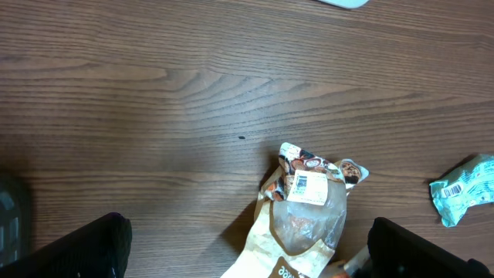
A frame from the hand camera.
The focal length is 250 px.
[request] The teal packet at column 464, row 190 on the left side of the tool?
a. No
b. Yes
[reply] a. No
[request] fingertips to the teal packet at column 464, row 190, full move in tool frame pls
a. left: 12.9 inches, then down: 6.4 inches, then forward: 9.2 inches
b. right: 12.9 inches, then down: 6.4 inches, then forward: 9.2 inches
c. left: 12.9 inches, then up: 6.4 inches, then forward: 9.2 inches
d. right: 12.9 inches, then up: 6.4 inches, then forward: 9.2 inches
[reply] b. right: 12.9 inches, then down: 6.4 inches, then forward: 9.2 inches
